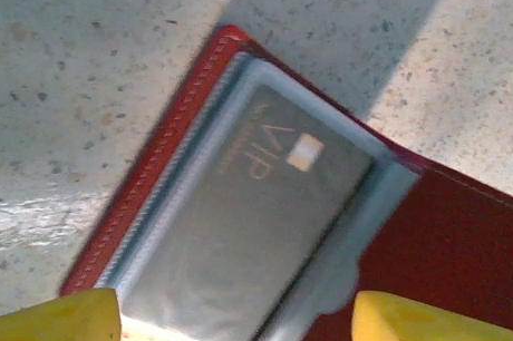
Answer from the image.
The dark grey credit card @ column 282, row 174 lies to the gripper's right.
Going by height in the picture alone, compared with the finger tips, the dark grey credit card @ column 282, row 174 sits higher.
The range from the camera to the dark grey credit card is 6in.
